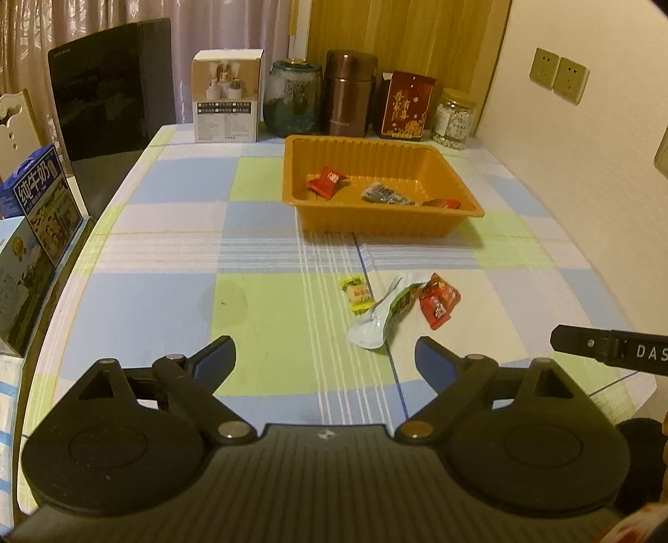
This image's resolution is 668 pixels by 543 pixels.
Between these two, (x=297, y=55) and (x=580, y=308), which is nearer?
(x=580, y=308)

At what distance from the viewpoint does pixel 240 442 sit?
0.186ft

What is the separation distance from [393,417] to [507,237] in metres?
0.373

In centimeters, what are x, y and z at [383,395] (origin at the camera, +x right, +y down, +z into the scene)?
(5.3, 12.2, 26.7)

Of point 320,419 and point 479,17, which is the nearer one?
point 320,419

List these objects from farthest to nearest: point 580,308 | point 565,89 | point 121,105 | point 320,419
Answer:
point 121,105, point 565,89, point 580,308, point 320,419

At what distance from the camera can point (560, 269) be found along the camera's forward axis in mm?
423

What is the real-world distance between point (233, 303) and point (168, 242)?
0.453 ft

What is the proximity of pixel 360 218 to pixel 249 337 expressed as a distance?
20.2cm

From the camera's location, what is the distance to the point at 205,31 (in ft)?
3.559

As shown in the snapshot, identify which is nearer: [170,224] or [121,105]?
[170,224]

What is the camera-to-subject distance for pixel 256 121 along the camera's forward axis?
0.566m

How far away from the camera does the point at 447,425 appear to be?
0.198 feet

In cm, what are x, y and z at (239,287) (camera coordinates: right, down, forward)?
(-9.7, 2.6, 33.9)

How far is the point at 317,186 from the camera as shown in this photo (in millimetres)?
482

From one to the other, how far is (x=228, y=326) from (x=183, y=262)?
111 millimetres

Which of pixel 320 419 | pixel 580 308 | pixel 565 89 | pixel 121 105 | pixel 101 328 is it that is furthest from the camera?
pixel 121 105

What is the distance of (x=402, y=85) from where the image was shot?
0.578 meters

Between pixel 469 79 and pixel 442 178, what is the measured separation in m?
0.434

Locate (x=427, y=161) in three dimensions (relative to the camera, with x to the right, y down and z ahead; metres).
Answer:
(0.184, -0.186, 0.521)

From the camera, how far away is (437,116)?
0.676 m

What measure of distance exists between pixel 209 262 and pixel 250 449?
13.10 inches

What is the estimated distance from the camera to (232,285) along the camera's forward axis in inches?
13.30
